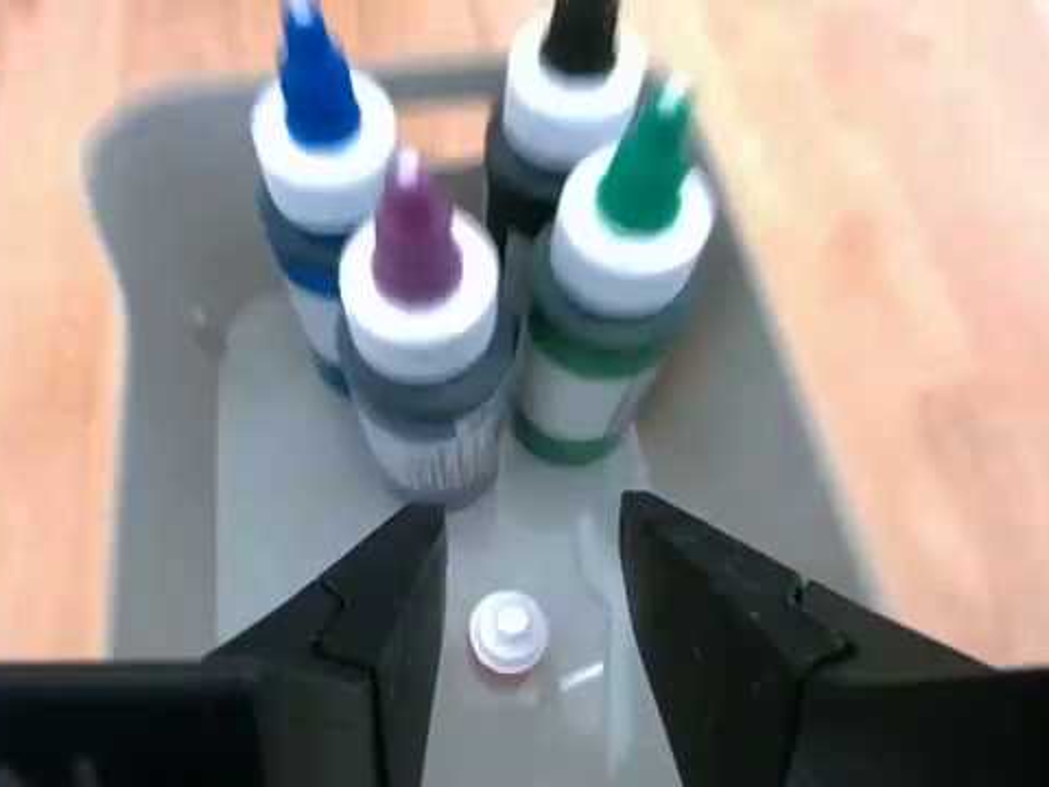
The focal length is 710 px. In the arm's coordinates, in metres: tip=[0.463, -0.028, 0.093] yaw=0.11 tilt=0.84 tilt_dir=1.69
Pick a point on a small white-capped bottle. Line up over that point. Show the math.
Small white-capped bottle: at (508, 635)
Spot straight below the gripper: (512, 615)
Error right in the picture ≈ -0.002 m
Error up in the picture ≈ -0.005 m
Picture right, in the arm's axes = (cos(yaw), sin(yaw)) = (cos(0.11), sin(0.11)) = (0.994, 0.110)
Picture up, in the arm's axes = (-sin(yaw), cos(yaw)) = (-0.110, 0.994)
Move = error right × picture right + error up × picture up = -0.002 × (0.994, 0.110) + (-0.005) × (-0.110, 0.994) = (-0.001, -0.005) m
Target = tip + move = (0.463, -0.028) + (-0.001, -0.005) = (0.462, -0.033) m
Length of the move = √((-0.001)² + (-0.005)²) = 0.005 m
Already lined up (within 0.02 m)? 0.005 < 0.02, so yes
